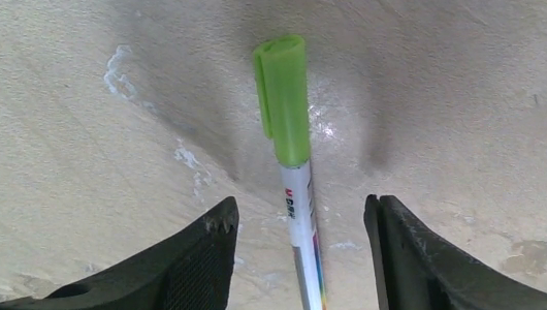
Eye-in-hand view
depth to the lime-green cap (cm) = 13
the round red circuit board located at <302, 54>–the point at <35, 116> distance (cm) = Not in the image.
